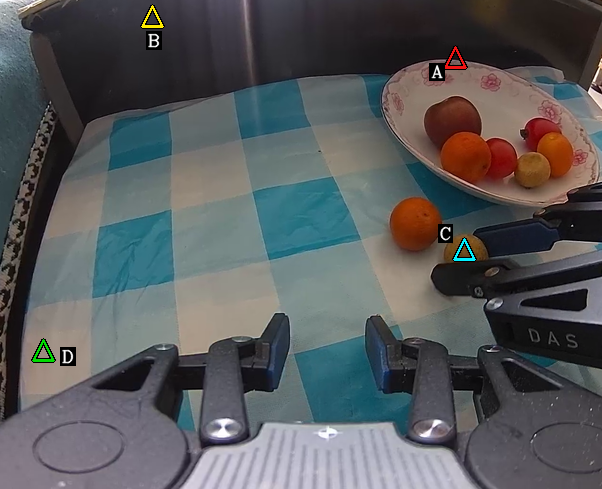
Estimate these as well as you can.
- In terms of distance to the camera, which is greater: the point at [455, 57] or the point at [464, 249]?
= point at [455, 57]
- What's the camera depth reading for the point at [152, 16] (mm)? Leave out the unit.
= 216
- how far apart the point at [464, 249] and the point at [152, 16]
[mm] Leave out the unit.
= 276
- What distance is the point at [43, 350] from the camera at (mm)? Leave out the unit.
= 164
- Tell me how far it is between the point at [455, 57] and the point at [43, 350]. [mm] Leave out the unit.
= 422
